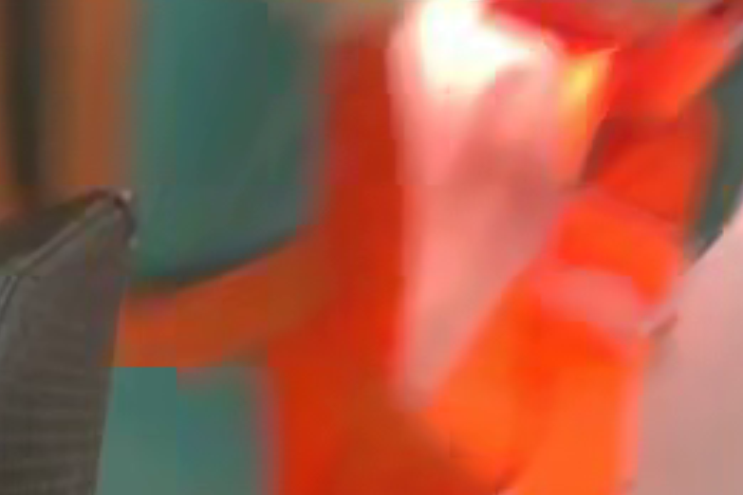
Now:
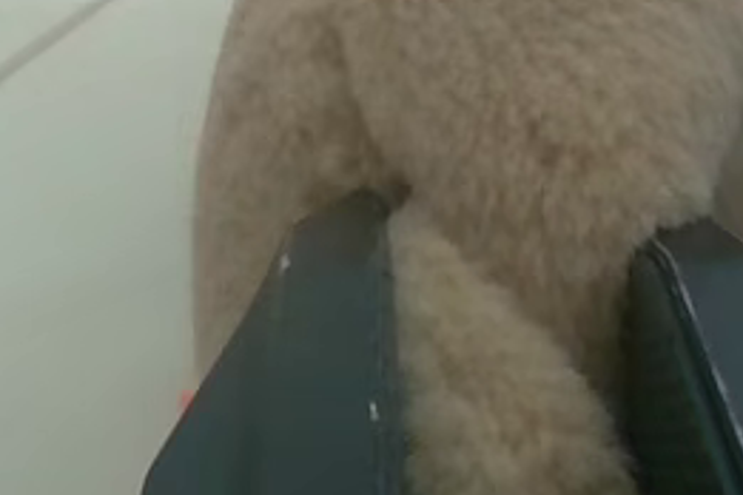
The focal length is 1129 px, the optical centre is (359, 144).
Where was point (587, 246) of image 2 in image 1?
moved
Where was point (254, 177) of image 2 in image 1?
moved
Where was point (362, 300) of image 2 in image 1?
on the gripper
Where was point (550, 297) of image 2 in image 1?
moved
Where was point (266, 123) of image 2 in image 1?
moved
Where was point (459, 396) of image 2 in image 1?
moved
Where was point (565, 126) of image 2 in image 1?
moved
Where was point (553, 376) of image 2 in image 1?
moved
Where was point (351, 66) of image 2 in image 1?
moved
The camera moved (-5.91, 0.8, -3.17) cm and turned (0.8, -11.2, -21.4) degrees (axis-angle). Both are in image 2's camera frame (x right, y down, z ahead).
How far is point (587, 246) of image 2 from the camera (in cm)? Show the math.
In image 1: it moved, so can't triangulate
Estimated depth ≈ 8.0 cm
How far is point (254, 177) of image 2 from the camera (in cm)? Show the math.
In image 1: it moved, so can't triangulate
Estimated depth ≈ 10.2 cm
